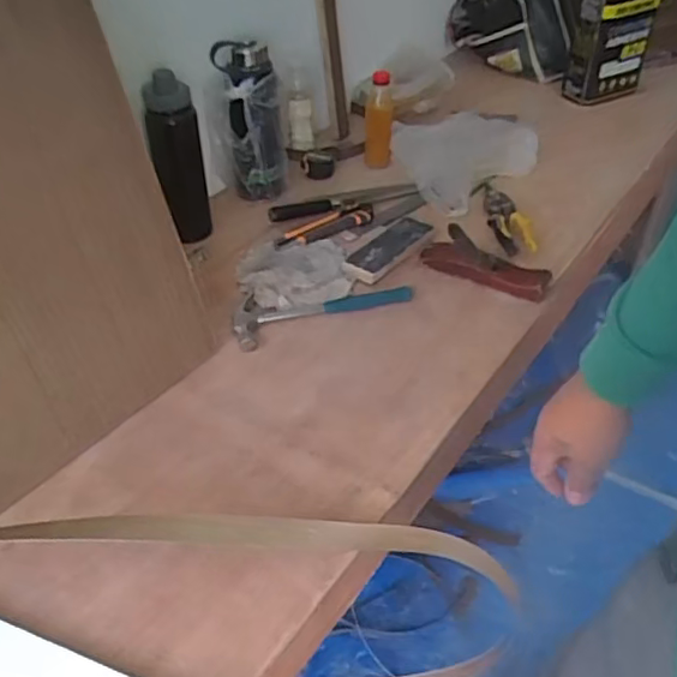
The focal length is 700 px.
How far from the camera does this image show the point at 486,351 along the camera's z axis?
93.9 centimetres

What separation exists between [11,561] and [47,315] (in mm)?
250

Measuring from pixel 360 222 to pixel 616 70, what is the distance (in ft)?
2.328

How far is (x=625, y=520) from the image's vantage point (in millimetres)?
1485

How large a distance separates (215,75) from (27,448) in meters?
0.655

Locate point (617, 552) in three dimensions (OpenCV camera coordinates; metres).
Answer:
(0.577, 0.443, 1.447)

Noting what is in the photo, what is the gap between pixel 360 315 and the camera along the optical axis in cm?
98.2

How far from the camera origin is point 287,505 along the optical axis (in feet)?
2.435

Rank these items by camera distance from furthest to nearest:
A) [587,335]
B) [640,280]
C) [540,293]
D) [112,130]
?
[587,335] > [540,293] > [112,130] > [640,280]

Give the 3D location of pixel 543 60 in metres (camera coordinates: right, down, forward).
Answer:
(0.486, -0.660, 1.663)

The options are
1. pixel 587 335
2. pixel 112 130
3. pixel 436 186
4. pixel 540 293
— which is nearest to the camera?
pixel 112 130

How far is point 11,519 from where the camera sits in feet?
2.454

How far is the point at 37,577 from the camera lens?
68.8 centimetres

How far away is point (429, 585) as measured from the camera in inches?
53.15

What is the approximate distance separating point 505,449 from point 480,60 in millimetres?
906

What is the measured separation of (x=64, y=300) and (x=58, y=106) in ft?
0.647

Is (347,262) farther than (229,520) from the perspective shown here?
Yes

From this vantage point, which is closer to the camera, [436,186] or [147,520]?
[147,520]

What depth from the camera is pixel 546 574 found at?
1.381 metres

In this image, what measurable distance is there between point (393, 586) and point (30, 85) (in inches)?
42.29

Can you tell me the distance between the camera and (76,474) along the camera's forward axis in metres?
0.778

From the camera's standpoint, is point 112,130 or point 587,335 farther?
point 587,335

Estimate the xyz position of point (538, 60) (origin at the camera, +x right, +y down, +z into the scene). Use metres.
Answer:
(0.475, -0.661, 1.664)
